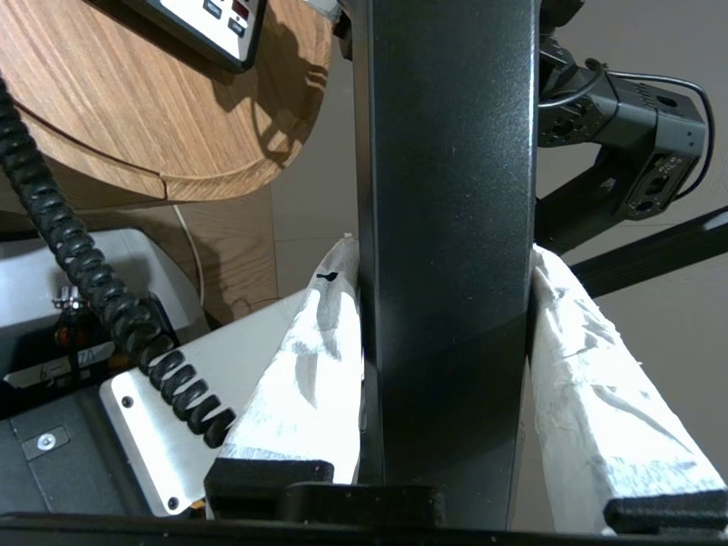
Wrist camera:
Q1. Estimate depth: point (x=411, y=192). Report lengths in cm.
A1. 11.6 cm

Q2. Compute the norm of the vector from point (x=403, y=388) to point (x=108, y=484). Report lengths in cm.
A2. 37.0 cm

Q3. How far is it from point (x=249, y=463) over to point (x=411, y=192), in cm?
A3. 6.7 cm

Q4. Which one is closer up, point (x=655, y=247) or point (x=403, y=388)?
A4. point (x=403, y=388)

Q5. Tell me the distance between the camera and point (x=108, y=484). Report lengths in cm.
A5. 39.9 cm

